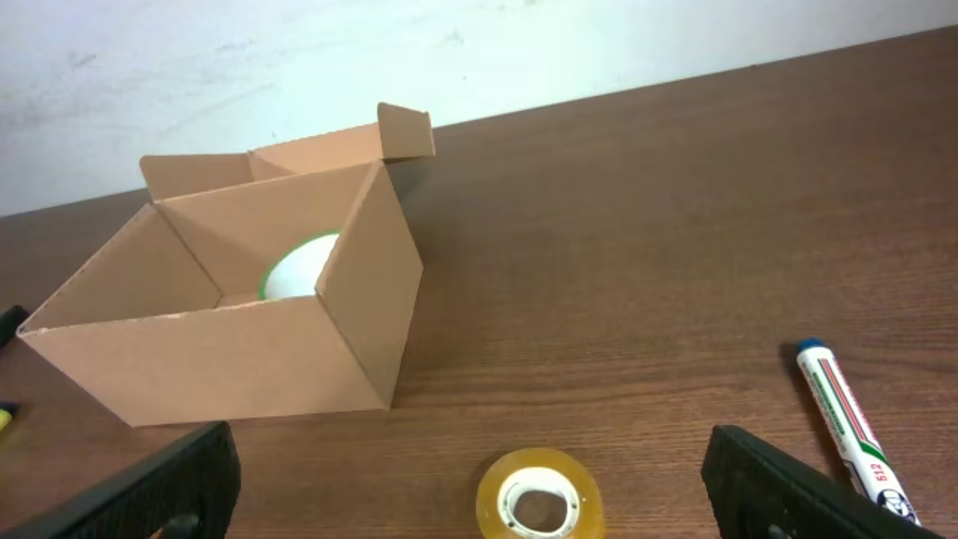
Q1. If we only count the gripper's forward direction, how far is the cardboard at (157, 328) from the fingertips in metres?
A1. 0.146

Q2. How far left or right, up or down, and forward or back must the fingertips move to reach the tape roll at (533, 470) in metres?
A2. right: 0.027; down: 0.110; forward: 0.096

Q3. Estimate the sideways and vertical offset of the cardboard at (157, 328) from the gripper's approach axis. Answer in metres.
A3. left: 0.169; down: 0.064

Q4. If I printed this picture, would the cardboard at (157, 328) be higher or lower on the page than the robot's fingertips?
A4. higher

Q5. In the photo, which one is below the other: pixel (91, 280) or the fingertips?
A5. the fingertips

